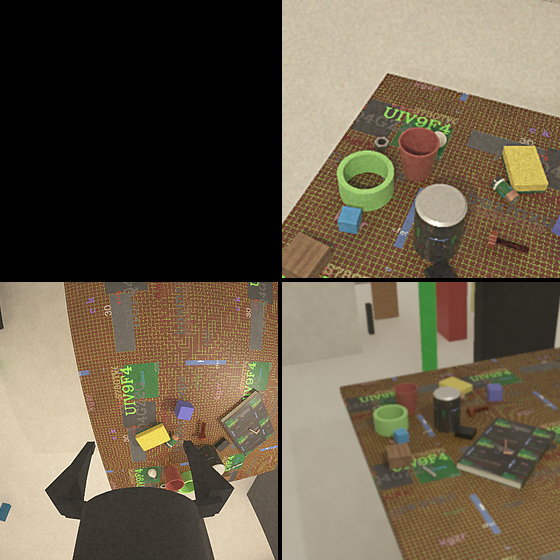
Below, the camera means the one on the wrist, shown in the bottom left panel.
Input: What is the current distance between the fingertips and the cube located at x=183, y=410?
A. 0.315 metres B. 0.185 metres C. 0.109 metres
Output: A
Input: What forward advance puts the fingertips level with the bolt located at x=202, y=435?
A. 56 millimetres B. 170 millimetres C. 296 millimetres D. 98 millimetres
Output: C
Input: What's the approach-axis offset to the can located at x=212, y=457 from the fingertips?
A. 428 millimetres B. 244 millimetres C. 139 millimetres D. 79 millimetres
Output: B
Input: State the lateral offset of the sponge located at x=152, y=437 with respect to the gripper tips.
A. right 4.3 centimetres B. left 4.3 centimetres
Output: A
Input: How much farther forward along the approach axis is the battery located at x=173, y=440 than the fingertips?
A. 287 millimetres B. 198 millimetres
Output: A
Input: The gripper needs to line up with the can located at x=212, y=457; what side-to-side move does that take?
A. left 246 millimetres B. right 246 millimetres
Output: B
